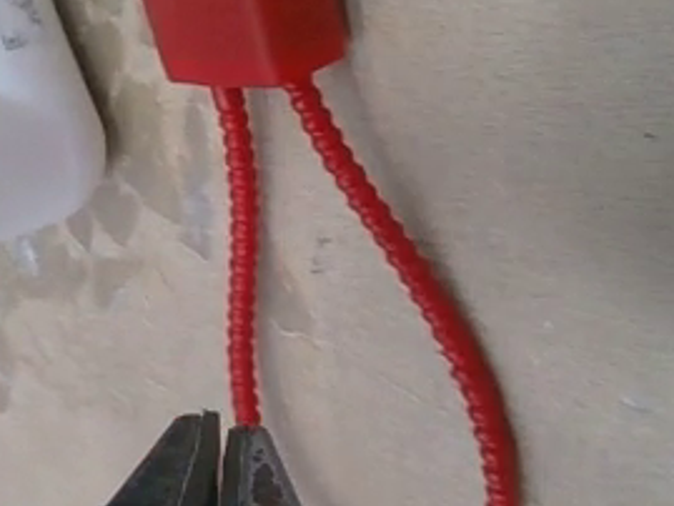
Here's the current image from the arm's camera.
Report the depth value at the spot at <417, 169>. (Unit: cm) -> About 17.5cm
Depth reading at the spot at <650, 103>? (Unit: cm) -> About 14.5cm
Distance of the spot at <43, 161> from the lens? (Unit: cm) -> About 20.9cm
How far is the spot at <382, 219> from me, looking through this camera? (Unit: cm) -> About 17.7cm
